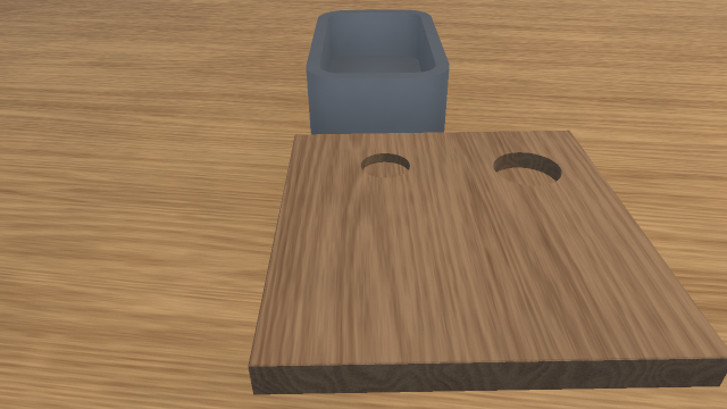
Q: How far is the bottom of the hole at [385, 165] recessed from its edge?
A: about 0.6 cm
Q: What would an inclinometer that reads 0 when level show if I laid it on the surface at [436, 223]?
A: about 0°
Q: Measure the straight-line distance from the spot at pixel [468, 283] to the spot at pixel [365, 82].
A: about 15.6 cm
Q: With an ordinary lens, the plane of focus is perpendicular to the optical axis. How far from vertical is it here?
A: about 34°
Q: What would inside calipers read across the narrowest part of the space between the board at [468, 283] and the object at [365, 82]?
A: about 1.4 cm
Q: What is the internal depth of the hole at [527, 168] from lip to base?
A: about 1.0 cm
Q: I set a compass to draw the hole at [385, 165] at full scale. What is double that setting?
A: about 2.7 cm
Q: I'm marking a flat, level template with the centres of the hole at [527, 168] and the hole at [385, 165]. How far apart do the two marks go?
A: about 7.5 cm
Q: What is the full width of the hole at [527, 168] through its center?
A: about 3.5 cm
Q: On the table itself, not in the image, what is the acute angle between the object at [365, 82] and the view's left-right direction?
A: about 90°
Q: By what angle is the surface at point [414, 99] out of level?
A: about 90°
